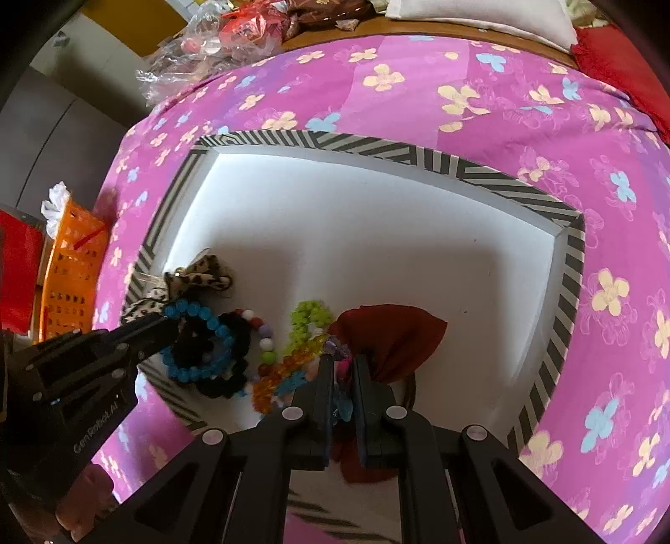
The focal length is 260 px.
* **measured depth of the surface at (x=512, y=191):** 0.114 metres
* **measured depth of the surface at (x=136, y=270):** 0.201 metres
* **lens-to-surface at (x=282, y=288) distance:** 0.177 metres
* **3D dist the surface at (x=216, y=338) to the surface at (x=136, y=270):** 0.128 metres
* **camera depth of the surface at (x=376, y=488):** 0.133 metres
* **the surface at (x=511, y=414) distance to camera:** 0.107 metres
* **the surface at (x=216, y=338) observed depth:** 0.176 metres
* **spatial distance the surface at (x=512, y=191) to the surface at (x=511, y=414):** 0.125 metres
